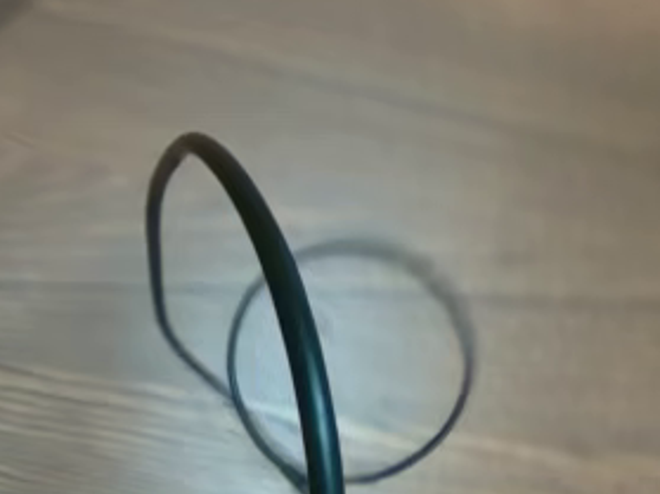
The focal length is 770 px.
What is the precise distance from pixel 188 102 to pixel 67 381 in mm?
180

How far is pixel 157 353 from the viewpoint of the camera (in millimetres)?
435

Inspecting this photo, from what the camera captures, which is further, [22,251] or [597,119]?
[597,119]

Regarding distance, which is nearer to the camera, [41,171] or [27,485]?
[27,485]

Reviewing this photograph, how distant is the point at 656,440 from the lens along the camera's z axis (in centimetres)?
50.3

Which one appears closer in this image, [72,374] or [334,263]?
[72,374]

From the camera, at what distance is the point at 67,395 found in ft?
1.37

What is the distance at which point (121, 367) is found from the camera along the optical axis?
428 millimetres

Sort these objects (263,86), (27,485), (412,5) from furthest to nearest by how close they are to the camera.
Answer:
(412,5)
(263,86)
(27,485)

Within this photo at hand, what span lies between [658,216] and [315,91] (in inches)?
10.16

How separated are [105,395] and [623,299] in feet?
1.12

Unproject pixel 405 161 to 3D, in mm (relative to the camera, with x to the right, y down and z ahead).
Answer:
(49, -54, 502)

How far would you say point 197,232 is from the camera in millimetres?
456

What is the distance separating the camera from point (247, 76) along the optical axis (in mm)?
487

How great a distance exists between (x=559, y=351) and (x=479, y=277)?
7.3 cm

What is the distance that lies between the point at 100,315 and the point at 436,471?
219 millimetres

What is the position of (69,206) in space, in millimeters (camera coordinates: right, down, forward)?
(-148, -22, 441)

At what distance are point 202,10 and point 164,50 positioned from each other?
0.04 m

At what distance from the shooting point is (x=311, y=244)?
1.551 feet

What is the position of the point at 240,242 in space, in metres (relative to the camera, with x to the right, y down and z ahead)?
(-0.054, -0.002, 0.462)

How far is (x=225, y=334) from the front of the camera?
17.59 inches

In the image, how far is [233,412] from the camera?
17.24 inches

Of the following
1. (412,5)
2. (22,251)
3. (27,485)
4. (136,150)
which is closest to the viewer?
(27,485)
